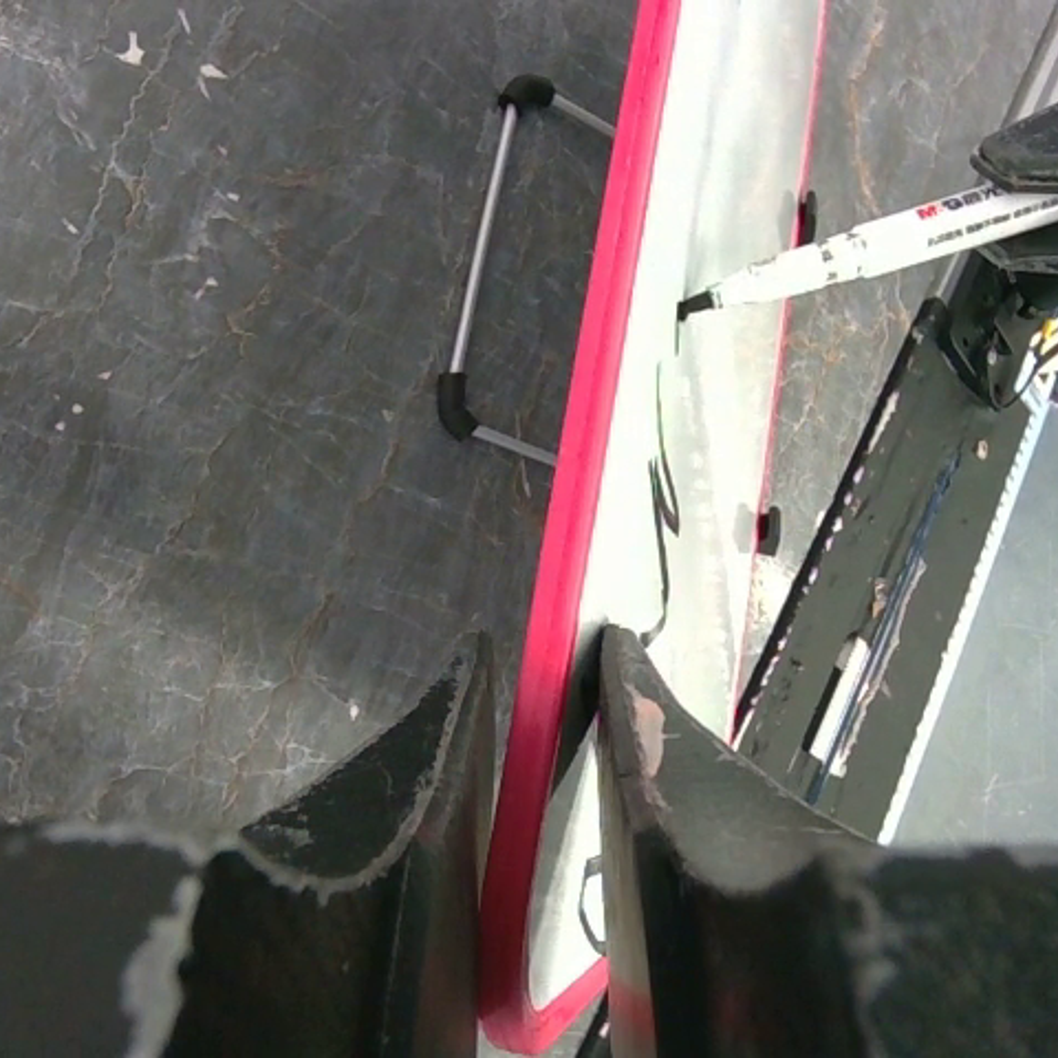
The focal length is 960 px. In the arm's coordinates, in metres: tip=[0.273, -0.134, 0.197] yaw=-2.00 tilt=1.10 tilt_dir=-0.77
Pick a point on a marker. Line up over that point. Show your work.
Marker: pixel (984, 214)
Going straight down, the gripper lands at: (226, 647)
Offset right in the image ≈ 0.075 m
Offset up in the image ≈ 0.077 m
Image right, in the arm's axes = (cos(yaw), sin(yaw)) = (cos(-2.00), sin(-2.00)) = (-0.416, -0.909)
Image up, in the arm's axes = (-sin(yaw), cos(yaw)) = (0.909, -0.416)
Move = offset right × image right + offset up × image up = 0.075 × (-0.416, -0.909) + 0.077 × (0.909, -0.416) = (0.039, -0.100) m
New position = tip + move = (0.273, -0.134) + (0.039, -0.100) = (0.312, -0.234) m
Distance to move = √(0.039² + (-0.100)²) = 0.107 m
Lined up before the move (within 0.02 m)? 0.107 ≥ 0.02, so no
